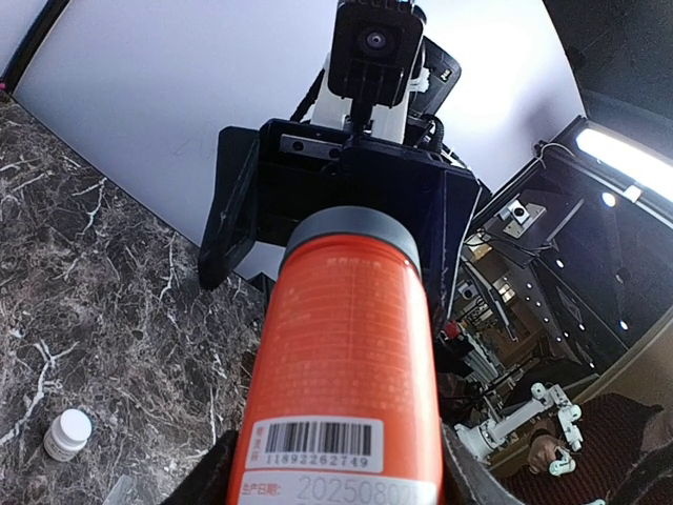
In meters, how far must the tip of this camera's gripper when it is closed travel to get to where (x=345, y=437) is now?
0.04

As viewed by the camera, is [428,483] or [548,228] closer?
[428,483]

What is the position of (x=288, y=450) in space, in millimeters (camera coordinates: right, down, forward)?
(-7, 37, 61)

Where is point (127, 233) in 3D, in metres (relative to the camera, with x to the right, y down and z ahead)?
(-0.330, -0.035, 0.534)

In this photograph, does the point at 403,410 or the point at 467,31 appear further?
the point at 467,31

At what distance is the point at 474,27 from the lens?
1.982 feet

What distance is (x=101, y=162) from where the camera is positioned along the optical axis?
0.62 m

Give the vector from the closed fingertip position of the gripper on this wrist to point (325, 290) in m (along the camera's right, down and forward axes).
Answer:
(-0.003, -0.045, 0.000)

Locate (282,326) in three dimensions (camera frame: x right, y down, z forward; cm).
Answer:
(-1.1, 1.8, 9.0)

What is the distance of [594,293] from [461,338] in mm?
2227

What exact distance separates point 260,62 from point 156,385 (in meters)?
0.56

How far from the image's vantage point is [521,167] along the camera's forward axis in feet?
2.70

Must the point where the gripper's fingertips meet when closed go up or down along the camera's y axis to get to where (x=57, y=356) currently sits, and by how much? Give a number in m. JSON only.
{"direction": "down", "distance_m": 0.053}

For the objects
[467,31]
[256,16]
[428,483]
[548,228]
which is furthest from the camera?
[548,228]

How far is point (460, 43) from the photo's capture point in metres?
0.62

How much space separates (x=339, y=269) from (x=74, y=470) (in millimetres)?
329

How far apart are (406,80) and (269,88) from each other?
0.56 meters

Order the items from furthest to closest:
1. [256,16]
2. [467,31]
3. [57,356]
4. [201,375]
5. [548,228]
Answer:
[548,228] → [467,31] → [256,16] → [201,375] → [57,356]

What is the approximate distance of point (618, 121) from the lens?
203.3 cm

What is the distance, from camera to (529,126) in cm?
75.9

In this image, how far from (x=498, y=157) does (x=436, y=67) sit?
2.247 ft

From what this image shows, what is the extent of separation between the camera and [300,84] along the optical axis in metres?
0.64

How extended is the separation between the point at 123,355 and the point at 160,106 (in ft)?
1.52

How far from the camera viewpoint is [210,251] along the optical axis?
12.9 cm

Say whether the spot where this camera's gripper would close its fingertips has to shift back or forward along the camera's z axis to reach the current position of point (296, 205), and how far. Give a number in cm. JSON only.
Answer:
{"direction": "forward", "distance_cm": 10.1}

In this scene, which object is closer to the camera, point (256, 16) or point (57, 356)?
point (57, 356)

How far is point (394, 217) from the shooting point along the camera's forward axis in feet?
0.61
